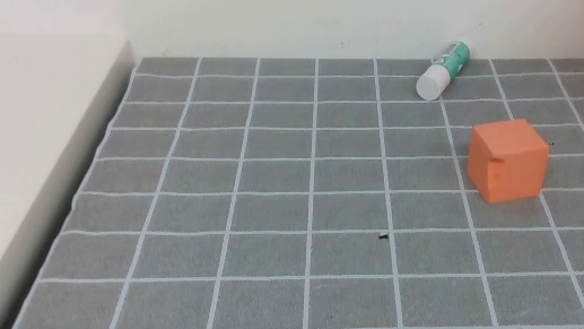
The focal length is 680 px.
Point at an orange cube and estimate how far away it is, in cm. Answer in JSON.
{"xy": [508, 158], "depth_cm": 41.0}
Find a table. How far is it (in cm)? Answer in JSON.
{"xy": [284, 306], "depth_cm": 36.1}
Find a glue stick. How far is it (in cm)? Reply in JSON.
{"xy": [443, 70], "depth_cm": 52.9}
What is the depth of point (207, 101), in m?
0.528
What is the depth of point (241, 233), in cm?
40.7
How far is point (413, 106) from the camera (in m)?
0.524
